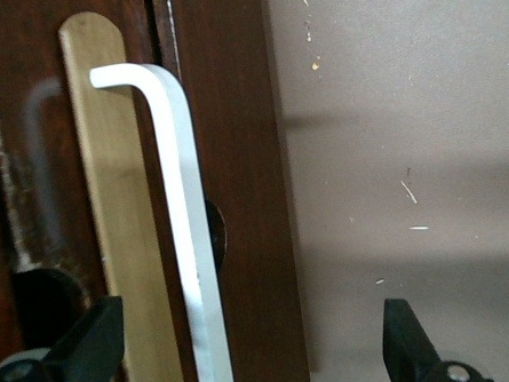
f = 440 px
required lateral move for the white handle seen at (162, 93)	left
